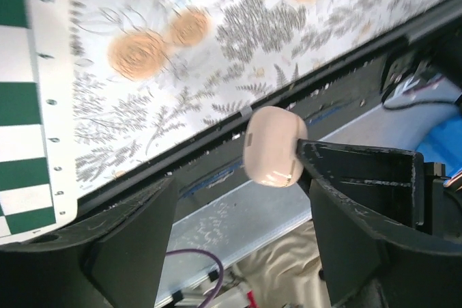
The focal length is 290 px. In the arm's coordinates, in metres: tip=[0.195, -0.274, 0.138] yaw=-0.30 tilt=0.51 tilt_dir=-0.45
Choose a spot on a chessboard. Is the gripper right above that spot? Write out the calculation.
Chessboard: at (16, 198)
Where the gripper would land: (159, 49)
Gap right in the picture ≈ -0.154 m
Gap up in the picture ≈ -0.102 m
Picture right, in the arm's axes = (cos(yaw), sin(yaw)) = (cos(-0.30), sin(-0.30)) = (0.955, -0.296)
Picture up, in the arm's axes = (-sin(yaw), cos(yaw)) = (0.296, 0.955)
Move = gap right × picture right + gap up × picture up = -0.154 × (0.955, -0.296) + (-0.102) × (0.296, 0.955) = (-0.177, -0.052) m
Target = tip + move = (0.195, -0.274) + (-0.177, -0.052) = (0.018, -0.326) m
Distance to move = √((-0.177)² + (-0.052)²) = 0.184 m
Lined up (within 0.02 m)? 0.184 ≥ 0.02, so no
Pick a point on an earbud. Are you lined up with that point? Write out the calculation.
Earbud: at (276, 127)
Where the gripper would land: (159, 49)
Gap right in the picture ≈ 0.045 m
Gap up in the picture ≈ -0.019 m
Picture right, in the arm's axes = (cos(yaw), sin(yaw)) = (cos(-0.30), sin(-0.30)) = (0.955, -0.296)
Picture up, in the arm's axes = (-sin(yaw), cos(yaw)) = (0.296, 0.955)
Move = gap right × picture right + gap up × picture up = 0.045 × (0.955, -0.296) + (-0.019) × (0.296, 0.955) = (0.037, -0.031) m
Target = tip + move = (0.195, -0.274) + (0.037, -0.031) = (0.232, -0.305) m
Distance to move = √(0.037² + (-0.031)²) = 0.048 m
Lined up (within 0.02 m)? 0.048 ≥ 0.02, so no
